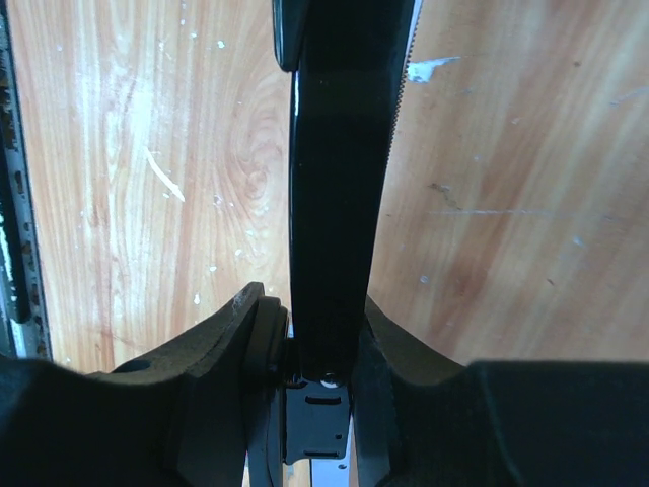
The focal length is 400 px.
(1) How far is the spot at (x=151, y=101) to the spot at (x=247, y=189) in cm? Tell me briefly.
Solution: Roughly 6.5 cm in a straight line.
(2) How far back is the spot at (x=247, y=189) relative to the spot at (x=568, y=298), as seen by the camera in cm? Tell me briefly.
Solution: 4.2 cm behind.
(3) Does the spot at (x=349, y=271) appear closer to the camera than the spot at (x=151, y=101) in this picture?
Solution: yep
